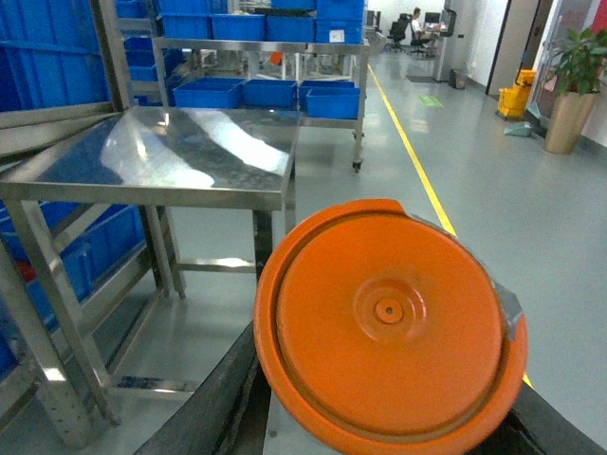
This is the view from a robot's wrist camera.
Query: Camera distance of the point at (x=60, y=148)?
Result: 844 mm.
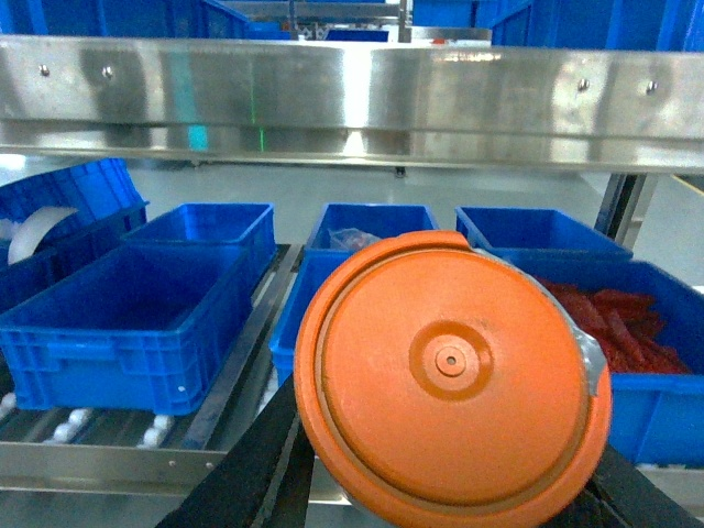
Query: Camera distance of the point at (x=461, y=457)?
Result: 64 mm.
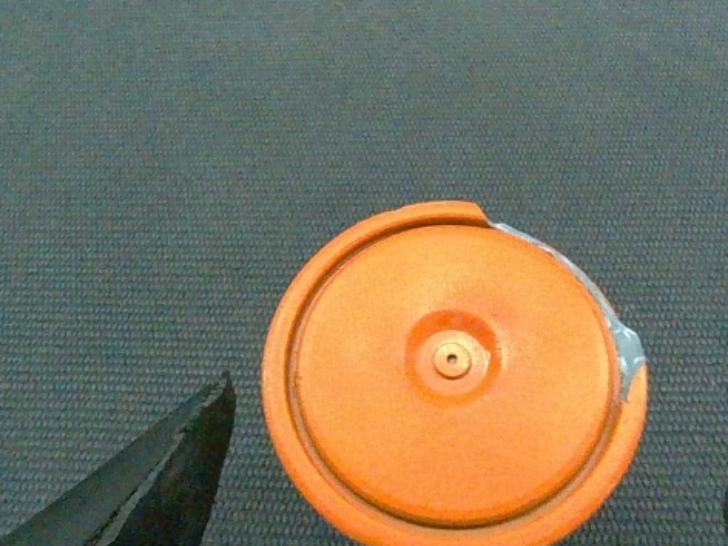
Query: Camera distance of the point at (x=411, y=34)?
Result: 225 mm.
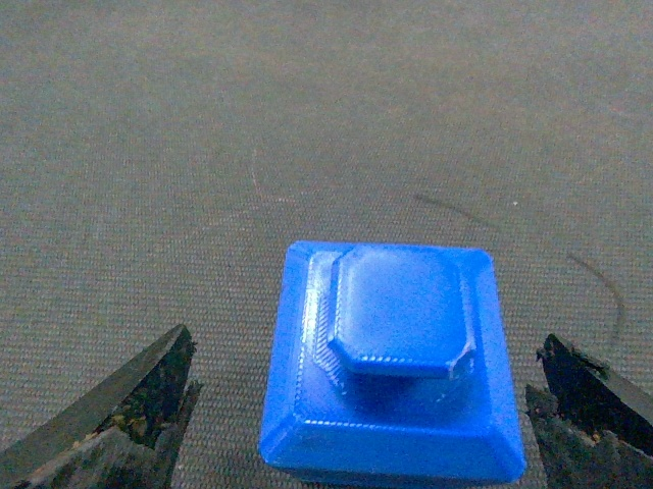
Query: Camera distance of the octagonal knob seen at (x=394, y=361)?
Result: 61 mm.
